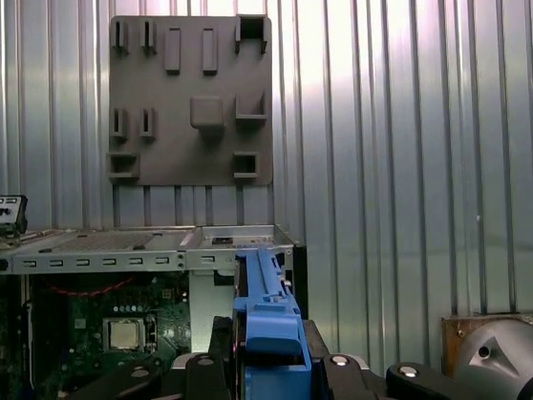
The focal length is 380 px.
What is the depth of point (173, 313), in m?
0.465
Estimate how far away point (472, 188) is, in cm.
50.0
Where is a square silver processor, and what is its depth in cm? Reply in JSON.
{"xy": [122, 332], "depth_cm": 45.7}
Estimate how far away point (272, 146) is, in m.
0.486
